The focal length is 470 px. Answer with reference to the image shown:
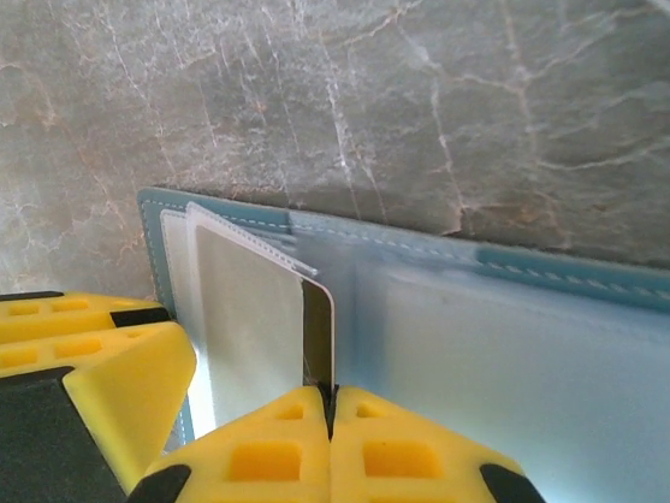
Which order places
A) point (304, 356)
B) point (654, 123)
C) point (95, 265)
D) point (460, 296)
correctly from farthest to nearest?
point (95, 265) → point (304, 356) → point (460, 296) → point (654, 123)

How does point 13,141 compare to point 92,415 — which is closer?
point 92,415

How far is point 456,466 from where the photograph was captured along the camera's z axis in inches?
2.52

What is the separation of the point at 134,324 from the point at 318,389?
0.253ft

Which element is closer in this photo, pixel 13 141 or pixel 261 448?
pixel 261 448

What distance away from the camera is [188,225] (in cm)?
13.0

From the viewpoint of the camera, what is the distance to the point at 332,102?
0.091 m

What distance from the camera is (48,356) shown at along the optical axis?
0.106 m

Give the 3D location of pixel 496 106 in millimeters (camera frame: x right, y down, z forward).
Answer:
(26, -23, 75)

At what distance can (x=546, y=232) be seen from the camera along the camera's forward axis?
3.05 inches

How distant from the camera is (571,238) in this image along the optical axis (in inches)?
2.98

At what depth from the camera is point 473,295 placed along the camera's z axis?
0.088 meters

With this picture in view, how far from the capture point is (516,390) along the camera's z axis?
3.49 inches

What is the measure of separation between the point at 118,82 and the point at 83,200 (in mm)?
51

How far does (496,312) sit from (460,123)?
0.113 feet

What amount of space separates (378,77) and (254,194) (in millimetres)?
43

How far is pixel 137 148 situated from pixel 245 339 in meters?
0.062

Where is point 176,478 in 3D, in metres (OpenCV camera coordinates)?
(-0.020, 0.029, 0.061)

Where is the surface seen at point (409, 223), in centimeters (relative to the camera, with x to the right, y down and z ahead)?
(1.4, -0.6, 9.1)

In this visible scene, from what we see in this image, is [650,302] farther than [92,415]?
No

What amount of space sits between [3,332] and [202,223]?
60 millimetres

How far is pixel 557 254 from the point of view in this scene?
78mm

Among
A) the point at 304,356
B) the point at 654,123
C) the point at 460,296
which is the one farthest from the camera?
the point at 304,356
